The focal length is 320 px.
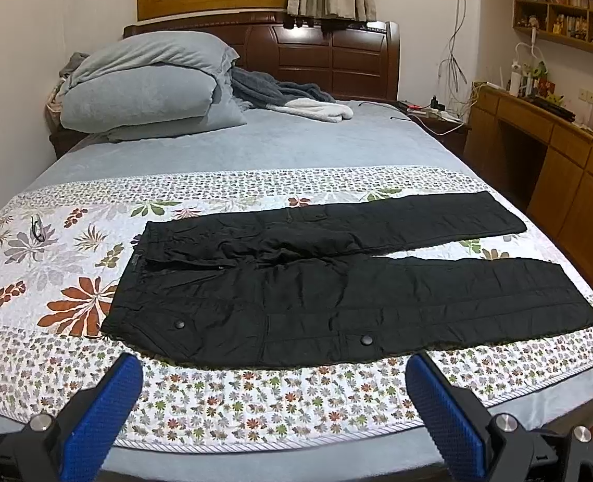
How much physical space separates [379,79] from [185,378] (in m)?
2.113

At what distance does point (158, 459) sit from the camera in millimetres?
289

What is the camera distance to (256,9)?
169.9 cm

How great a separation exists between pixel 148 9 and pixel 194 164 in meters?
1.602

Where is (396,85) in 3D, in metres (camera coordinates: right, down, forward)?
(0.696, -1.072, 1.947)

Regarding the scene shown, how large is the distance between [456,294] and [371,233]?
0.725 ft

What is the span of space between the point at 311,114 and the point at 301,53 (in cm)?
70.5

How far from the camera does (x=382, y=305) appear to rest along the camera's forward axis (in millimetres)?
499

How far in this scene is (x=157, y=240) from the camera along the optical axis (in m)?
0.633

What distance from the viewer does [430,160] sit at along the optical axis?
113.0 centimetres

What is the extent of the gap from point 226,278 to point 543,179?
1.996 m

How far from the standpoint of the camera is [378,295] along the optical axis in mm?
518

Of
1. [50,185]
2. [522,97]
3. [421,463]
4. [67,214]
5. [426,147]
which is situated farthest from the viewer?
[522,97]

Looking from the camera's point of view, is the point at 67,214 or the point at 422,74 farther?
the point at 422,74

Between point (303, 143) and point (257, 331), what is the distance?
897 millimetres

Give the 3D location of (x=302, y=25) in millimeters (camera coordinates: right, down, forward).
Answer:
(66, -1408, 1747)

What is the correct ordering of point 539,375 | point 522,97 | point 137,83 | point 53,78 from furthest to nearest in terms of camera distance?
point 522,97 → point 53,78 → point 137,83 → point 539,375

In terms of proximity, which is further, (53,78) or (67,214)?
(53,78)

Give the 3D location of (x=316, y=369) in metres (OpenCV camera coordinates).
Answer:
(0.029, 0.172, 0.408)

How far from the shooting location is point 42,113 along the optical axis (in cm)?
146.2

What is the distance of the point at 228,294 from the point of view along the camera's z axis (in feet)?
1.647

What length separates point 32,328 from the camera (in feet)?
1.291

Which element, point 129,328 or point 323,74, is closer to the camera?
point 129,328
